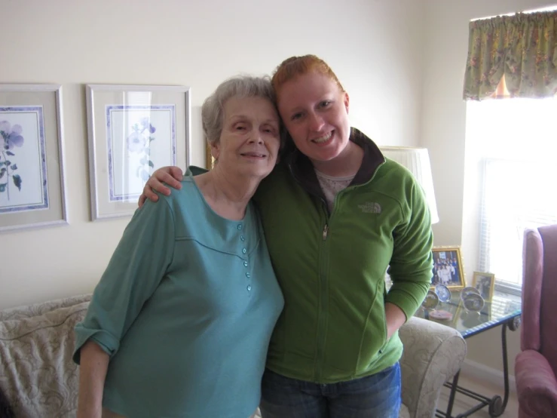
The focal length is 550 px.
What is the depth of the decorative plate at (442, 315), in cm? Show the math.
Edges: (428, 313), (452, 315)
Real span: about 11.2 cm
Apparent span = sqrt((452 - 428)^2 + (315 - 313)^2) = 24 px
Distance from the camera = focal length * real span / apparent span = 550 * 11.2 / 24 = 256.7 cm
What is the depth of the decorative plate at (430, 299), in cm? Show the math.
Edges: (434, 292), (426, 309)
Real span: about 9.1 cm
Apparent span = sqrt((434 - 426)^2 + (309 - 292)^2) = 19 px
Distance from the camera = focal length * real span / apparent span = 550 * 9.1 / 19 = 263.4 cm
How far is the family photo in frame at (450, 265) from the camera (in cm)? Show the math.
Edges: (451, 246), (451, 289)
Real span: about 23.0 cm
Apparent span = 289 - 246 = 43 px
Distance from the camera = focal length * real span / apparent span = 550 * 23.0 / 43 = 294.2 cm
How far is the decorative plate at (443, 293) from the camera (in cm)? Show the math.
Edges: (442, 284), (442, 302)
Real span: about 8.8 cm
Apparent span = 302 - 284 = 18 px
Distance from the camera = focal length * real span / apparent span = 550 * 8.8 / 18 = 268.9 cm
